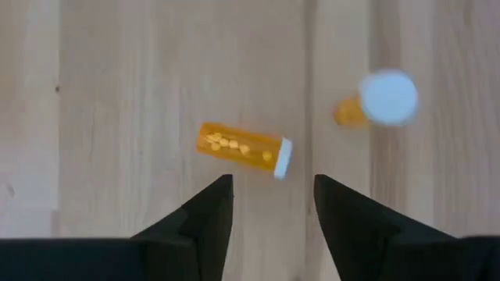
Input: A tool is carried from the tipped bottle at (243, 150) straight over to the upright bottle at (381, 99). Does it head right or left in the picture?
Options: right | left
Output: right
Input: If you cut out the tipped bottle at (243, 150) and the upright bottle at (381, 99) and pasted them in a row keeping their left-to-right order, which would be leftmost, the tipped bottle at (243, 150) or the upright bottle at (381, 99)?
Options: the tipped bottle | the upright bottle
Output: the tipped bottle
